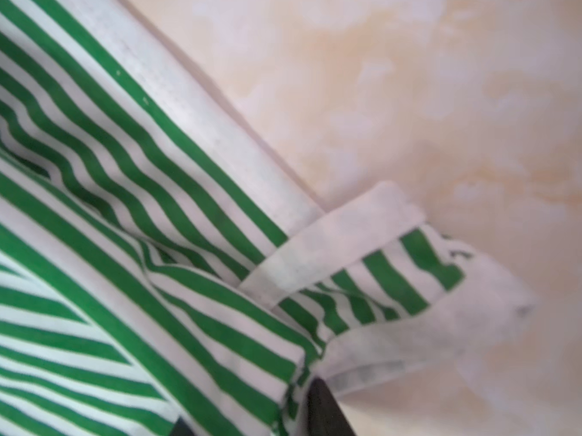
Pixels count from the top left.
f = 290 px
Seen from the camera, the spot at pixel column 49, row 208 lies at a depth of 7.2 centimetres.
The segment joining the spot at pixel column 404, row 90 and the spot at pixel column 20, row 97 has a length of 11.8 centimetres.
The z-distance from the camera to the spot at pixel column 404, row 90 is 8.0 centimetres.
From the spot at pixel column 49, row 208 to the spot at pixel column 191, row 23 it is 6.2 centimetres.
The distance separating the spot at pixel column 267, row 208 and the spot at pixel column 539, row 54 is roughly 7.3 centimetres.
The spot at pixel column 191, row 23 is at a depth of 8.1 centimetres.
